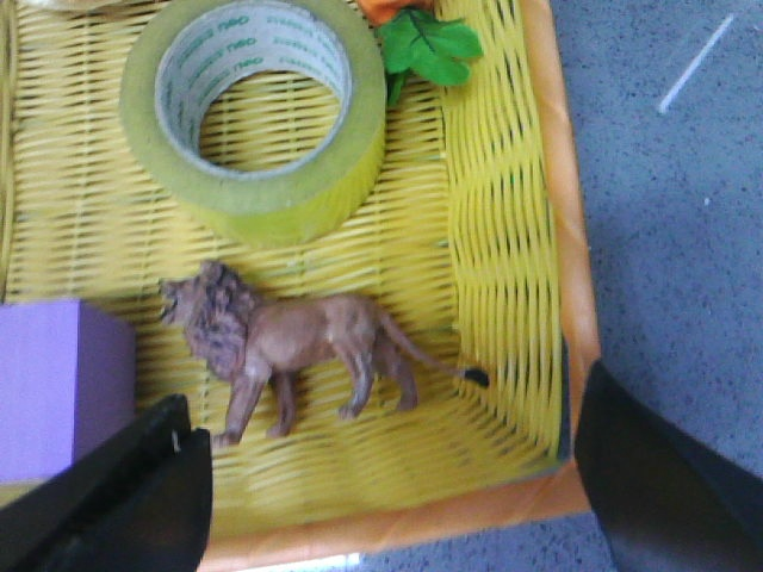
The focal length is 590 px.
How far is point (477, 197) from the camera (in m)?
0.27
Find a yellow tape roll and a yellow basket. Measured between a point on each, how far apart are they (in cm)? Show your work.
Yellow tape roll: at (203, 44), depth ≈ 26.8 cm
Yellow basket: at (457, 241), depth ≈ 27.5 cm
Gap across the image ≈ 14.6 cm
Depth gap = 27.5 − 26.8 = 0.7 cm
Total distance = √(gap across the image² + depth gap²) = √(14.6² + 0.7²) = 14.6 cm
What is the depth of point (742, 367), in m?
0.28
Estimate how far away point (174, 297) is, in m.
0.25
